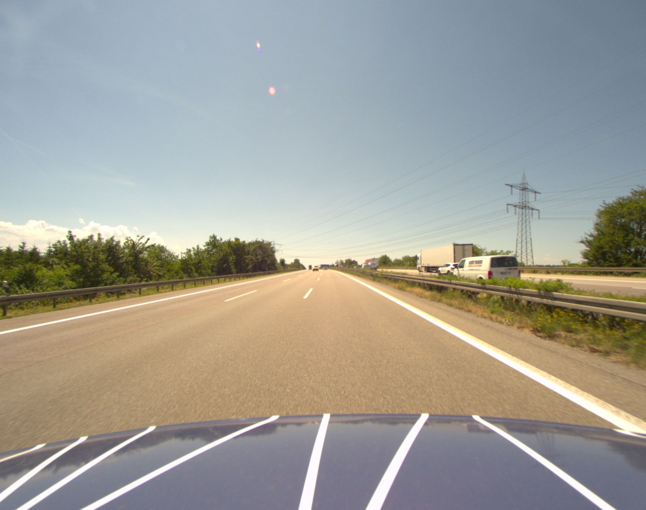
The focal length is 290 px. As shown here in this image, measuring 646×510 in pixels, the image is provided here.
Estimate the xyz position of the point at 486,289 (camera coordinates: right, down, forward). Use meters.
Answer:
(5.50, 1.17, 9.62)

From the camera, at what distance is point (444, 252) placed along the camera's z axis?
41.4 meters

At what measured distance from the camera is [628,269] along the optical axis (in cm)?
2235

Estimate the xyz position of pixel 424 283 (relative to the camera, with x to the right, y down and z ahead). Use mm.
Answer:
(5589, 1557, 15762)

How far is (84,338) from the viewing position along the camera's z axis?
7466 mm

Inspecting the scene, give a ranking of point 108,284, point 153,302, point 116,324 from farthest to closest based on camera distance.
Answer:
point 108,284, point 153,302, point 116,324

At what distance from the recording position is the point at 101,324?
9545 millimetres

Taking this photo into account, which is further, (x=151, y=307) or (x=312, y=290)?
(x=312, y=290)

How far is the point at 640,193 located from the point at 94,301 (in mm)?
44041

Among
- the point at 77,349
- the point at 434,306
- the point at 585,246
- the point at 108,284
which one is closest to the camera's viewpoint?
the point at 77,349

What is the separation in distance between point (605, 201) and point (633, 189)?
2288 mm

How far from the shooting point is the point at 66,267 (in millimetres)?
19467

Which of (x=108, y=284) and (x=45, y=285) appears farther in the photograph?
(x=108, y=284)

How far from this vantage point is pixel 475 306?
10277 millimetres

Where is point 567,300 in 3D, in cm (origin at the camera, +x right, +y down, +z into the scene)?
(558, 105, 649)

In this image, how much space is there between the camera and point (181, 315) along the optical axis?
34.6ft

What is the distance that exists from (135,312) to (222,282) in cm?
2024

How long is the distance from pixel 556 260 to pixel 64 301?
2477 centimetres

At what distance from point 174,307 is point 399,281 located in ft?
49.8

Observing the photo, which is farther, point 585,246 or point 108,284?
point 585,246

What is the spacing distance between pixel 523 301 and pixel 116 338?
10.7m

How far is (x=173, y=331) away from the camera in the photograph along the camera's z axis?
313 inches

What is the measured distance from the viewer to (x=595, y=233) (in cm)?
2964
